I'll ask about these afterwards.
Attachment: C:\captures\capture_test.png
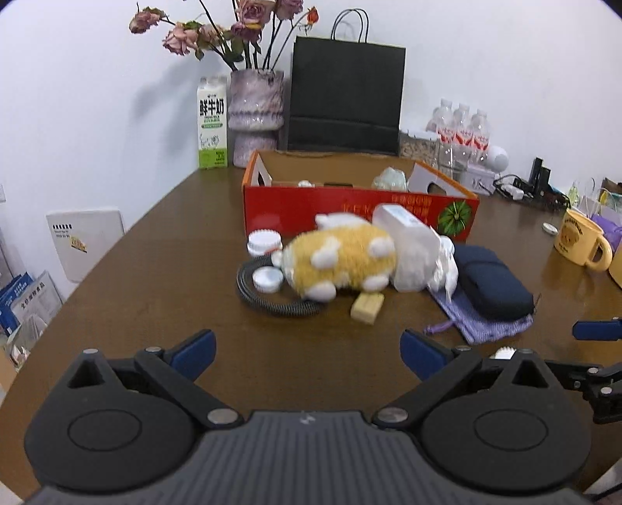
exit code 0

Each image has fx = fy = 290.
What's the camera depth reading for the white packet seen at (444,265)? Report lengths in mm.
Around 264mm.
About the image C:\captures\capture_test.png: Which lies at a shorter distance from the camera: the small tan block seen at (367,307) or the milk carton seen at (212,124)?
The small tan block.
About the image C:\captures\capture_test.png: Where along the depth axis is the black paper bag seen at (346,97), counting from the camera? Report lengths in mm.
Around 579mm.
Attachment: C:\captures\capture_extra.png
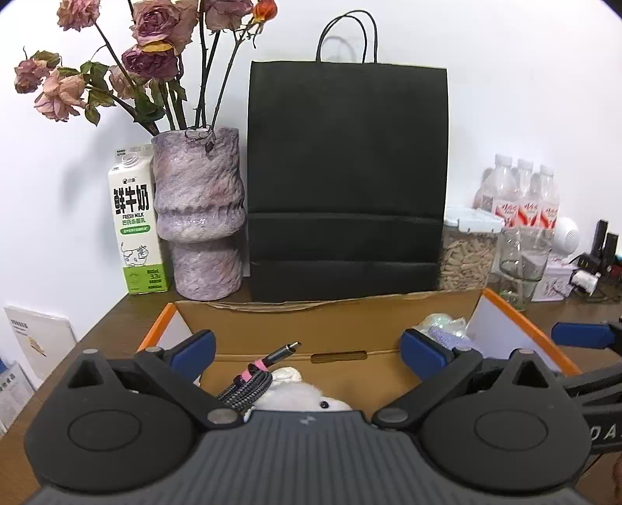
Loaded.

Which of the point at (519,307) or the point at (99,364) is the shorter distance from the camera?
The point at (99,364).
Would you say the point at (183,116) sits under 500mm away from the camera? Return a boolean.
True
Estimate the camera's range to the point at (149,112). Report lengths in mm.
Around 303mm.
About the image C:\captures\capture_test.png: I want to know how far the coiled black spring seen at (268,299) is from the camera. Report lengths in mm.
Around 269mm.
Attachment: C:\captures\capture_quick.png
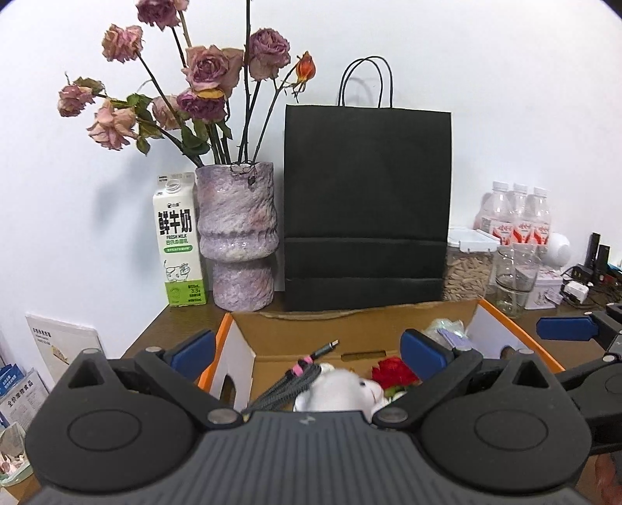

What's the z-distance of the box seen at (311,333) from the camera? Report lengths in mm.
Around 343mm.
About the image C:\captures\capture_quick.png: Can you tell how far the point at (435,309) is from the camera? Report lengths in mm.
Around 342mm.
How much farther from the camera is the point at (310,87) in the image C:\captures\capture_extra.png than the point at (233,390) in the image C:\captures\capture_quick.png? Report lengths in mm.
57mm.
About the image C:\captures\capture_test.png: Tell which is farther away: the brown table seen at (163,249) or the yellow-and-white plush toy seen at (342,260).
The brown table.
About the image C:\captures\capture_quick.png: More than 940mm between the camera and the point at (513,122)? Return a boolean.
False
